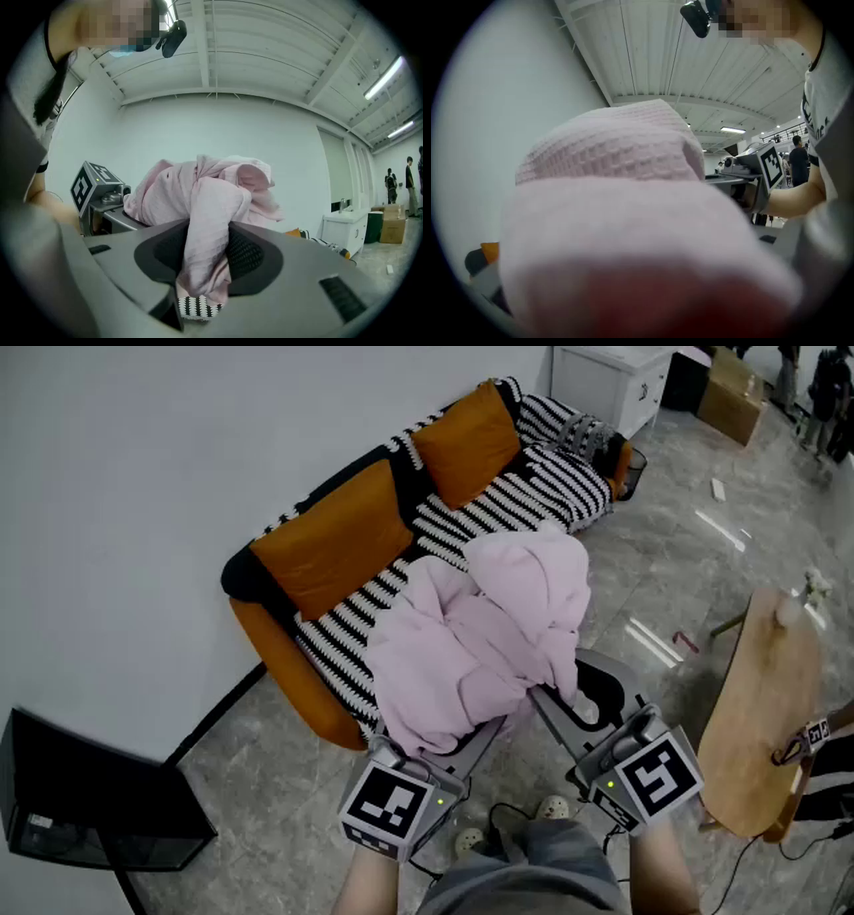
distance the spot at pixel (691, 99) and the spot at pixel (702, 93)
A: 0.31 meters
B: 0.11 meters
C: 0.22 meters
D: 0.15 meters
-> A
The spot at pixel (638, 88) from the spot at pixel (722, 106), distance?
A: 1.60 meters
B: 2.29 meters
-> B
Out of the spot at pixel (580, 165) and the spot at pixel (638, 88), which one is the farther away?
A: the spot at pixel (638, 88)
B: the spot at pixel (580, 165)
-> A
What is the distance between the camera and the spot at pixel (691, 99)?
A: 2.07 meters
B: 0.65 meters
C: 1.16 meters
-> A
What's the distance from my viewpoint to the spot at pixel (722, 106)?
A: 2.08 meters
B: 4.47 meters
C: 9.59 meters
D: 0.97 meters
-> A
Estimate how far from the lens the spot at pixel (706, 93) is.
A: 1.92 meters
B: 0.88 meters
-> A
